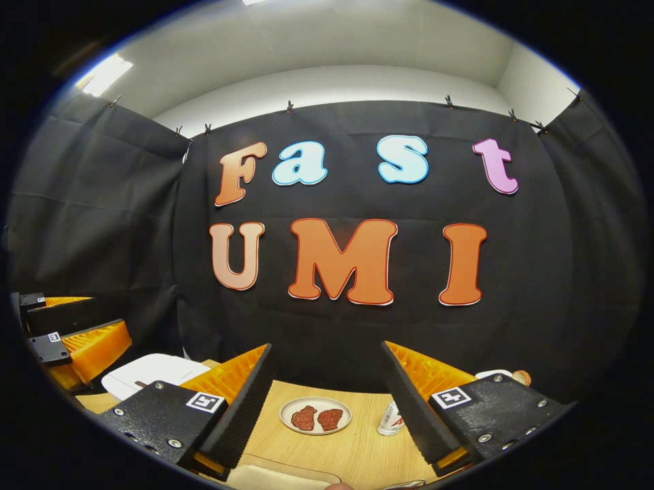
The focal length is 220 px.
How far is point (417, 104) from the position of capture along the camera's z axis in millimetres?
721

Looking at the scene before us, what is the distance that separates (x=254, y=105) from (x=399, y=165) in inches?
38.74

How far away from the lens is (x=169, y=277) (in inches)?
35.29

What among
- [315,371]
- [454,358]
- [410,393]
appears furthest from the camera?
[315,371]

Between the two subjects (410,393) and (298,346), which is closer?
(410,393)

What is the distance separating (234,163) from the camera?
2.881 ft

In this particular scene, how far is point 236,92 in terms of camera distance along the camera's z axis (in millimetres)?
1124

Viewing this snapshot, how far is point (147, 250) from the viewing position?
82.6 centimetres

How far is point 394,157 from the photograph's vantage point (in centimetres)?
71.0

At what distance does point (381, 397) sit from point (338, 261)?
0.56 metres

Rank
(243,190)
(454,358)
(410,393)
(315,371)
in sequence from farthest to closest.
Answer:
1. (243,190)
2. (315,371)
3. (454,358)
4. (410,393)

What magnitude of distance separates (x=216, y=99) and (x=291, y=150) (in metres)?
1.08

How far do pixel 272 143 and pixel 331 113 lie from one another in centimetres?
30.7

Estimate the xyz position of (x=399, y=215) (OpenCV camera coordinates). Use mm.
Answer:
(241, -112, 687)

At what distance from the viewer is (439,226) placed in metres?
0.65

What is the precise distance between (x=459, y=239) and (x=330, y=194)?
481mm

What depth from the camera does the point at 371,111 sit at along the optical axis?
30.02 inches

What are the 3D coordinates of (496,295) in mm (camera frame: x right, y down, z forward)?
(586, 192, 564)

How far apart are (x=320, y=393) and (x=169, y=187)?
1320 millimetres

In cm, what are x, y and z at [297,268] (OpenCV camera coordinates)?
(-10.3, 9.3, 75.0)

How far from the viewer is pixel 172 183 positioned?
3.106 ft

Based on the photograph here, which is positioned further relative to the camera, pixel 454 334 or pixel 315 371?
pixel 315 371
